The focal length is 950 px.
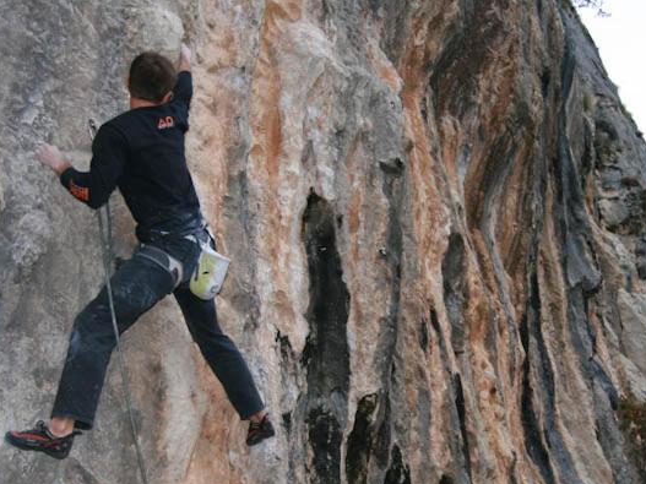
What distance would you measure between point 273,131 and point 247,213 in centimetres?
102

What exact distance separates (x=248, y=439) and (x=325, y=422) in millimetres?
1515

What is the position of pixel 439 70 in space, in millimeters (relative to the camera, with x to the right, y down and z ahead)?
(1515, -2232, 12237)

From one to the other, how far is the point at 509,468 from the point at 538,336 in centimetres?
444

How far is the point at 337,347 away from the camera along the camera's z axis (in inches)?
318

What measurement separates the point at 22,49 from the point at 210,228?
1.71 meters

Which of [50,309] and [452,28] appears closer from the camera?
[50,309]

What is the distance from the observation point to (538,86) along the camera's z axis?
581 inches

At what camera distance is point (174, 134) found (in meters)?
5.93

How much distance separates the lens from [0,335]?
5.47 metres

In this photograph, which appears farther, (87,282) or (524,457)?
(524,457)

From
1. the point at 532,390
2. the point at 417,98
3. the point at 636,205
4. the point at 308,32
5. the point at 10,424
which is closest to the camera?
the point at 10,424

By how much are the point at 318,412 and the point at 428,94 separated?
17.9 ft

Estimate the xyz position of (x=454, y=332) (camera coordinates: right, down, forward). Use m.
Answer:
(1.54, 1.06, 10.99)

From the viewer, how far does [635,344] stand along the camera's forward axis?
21.2 metres

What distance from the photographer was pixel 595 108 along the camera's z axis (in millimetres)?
26430

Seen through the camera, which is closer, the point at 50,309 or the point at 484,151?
the point at 50,309

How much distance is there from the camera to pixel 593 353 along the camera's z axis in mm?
18468

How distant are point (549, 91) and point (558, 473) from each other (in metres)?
6.58

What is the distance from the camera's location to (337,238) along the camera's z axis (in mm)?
8254

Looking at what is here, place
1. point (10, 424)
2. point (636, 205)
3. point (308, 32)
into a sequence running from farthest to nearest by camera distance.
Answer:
point (636, 205) > point (308, 32) > point (10, 424)

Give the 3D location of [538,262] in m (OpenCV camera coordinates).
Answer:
(3.78, 0.37, 16.37)

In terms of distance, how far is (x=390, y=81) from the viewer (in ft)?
33.1
